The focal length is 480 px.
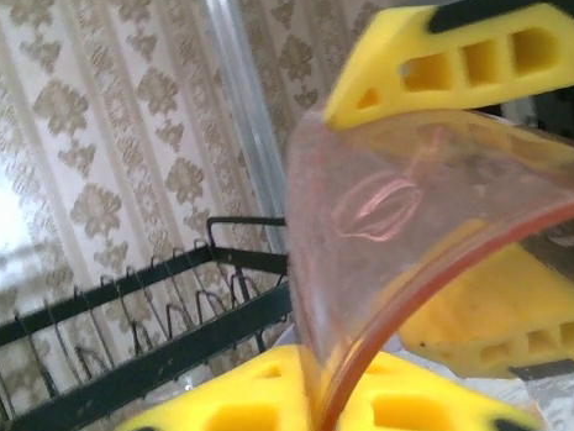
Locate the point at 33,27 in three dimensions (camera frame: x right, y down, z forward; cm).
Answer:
(-30.9, -22.9, 59.1)

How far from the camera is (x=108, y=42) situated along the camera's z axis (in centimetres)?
65.5

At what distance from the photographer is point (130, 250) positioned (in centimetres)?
66.8

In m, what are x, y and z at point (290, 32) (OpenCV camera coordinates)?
(0.006, -0.274, 0.711)

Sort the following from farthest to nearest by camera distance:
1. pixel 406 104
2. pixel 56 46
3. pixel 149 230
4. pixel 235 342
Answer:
pixel 149 230 → pixel 56 46 → pixel 235 342 → pixel 406 104

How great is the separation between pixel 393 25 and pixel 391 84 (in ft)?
0.045

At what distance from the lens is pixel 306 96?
2.416ft

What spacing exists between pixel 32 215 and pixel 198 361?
420mm

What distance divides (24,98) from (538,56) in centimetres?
61.2

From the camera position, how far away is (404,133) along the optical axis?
0.111m

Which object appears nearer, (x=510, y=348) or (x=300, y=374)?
(x=300, y=374)

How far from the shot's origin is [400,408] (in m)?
0.073

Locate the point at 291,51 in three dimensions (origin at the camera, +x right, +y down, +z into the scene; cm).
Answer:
(0.8, -24.9, 72.0)

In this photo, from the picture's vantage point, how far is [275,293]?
0.286 metres

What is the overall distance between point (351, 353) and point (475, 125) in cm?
6.5

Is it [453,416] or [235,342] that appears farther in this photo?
[235,342]

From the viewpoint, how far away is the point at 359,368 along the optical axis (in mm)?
71

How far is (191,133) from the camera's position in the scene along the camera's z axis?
0.743m

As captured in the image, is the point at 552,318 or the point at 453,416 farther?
the point at 552,318

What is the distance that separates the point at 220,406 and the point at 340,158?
61mm

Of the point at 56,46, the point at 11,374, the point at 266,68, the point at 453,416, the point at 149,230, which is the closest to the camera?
the point at 453,416

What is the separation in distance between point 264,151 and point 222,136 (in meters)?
0.073

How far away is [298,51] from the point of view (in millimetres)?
711
